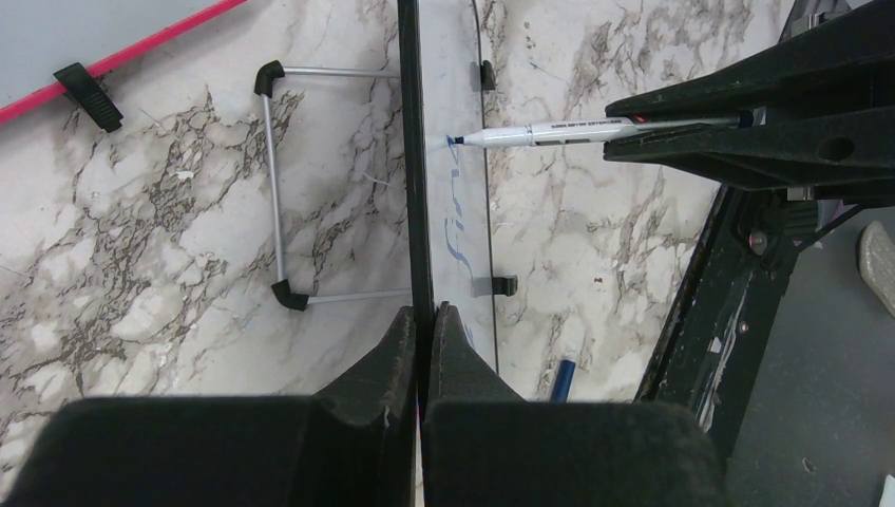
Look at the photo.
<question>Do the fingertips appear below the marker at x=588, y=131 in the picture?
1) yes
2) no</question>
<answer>1)</answer>
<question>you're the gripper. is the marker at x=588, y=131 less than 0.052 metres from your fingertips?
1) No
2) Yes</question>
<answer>1)</answer>
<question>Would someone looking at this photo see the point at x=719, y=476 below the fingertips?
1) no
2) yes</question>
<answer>2)</answer>
